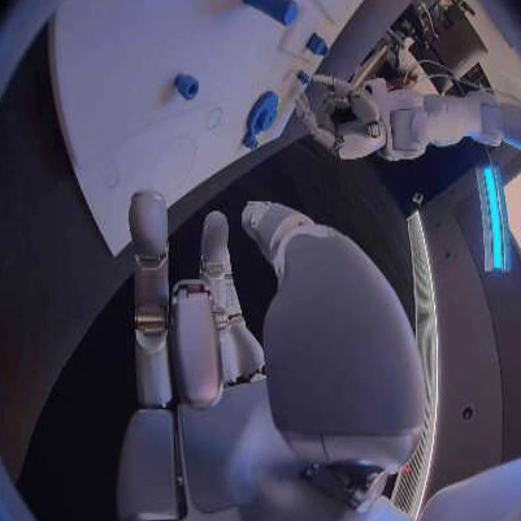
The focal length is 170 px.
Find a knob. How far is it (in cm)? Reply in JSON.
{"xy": [261, 113], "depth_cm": 20.6}
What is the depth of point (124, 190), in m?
0.11
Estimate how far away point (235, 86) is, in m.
0.14
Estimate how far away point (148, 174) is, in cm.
12.7
